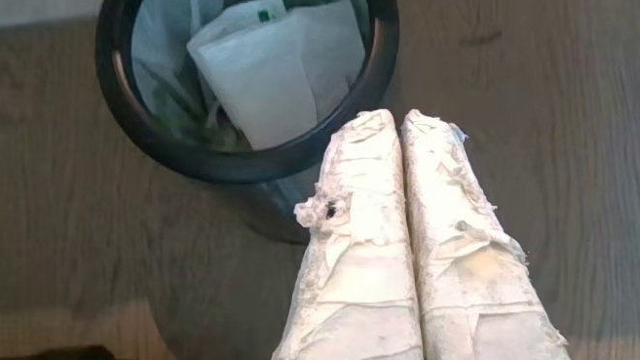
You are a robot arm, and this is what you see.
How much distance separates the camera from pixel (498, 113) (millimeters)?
717mm
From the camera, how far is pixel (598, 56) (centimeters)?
71.5cm
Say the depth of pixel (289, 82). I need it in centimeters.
52.4cm
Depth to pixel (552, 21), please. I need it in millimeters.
730mm
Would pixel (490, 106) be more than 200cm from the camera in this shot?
no
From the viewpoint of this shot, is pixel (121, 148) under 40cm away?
no
